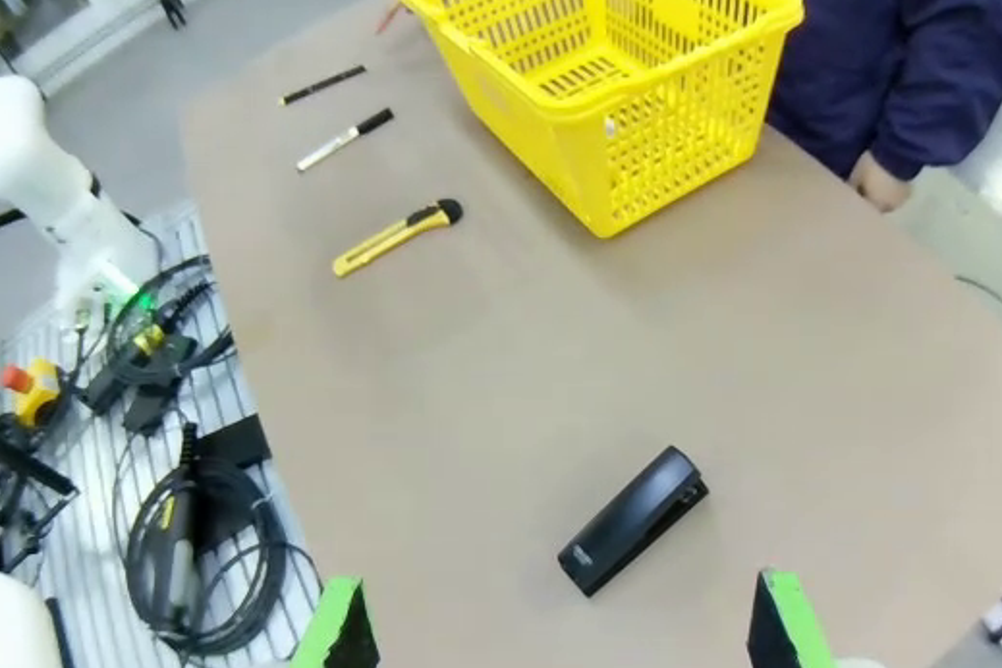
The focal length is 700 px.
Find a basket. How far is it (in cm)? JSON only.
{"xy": [614, 47], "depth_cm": 78.8}
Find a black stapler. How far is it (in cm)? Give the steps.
Location: (665, 491)
Opposite edges: (569, 577), (692, 466)
Apparent size = sqrt((692 - 569)^2 + (577 - 466)^2) = 166 px
Physical size ≈ 11.2 cm
Depth = focal length * physical size / apparent size = 700 * 11.2 / 166 = 47.2 cm
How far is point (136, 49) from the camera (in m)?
3.258
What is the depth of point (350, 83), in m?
0.890
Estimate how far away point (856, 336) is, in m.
0.549
